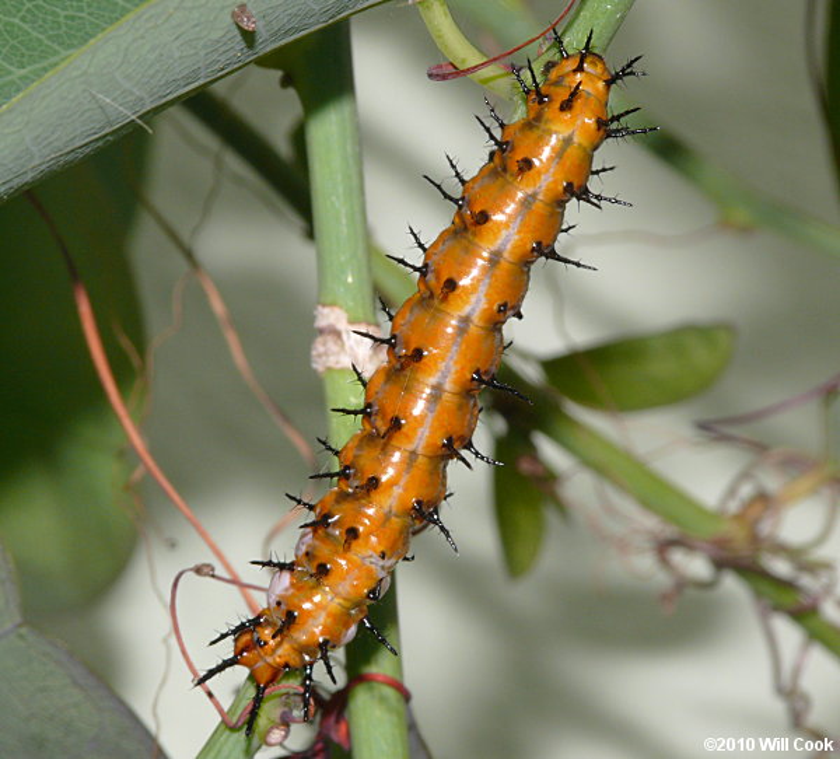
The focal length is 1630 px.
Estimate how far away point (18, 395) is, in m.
0.098
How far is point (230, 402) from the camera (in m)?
0.141
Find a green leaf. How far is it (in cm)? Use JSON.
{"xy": [644, 368], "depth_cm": 10.7}
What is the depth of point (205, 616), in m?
0.141
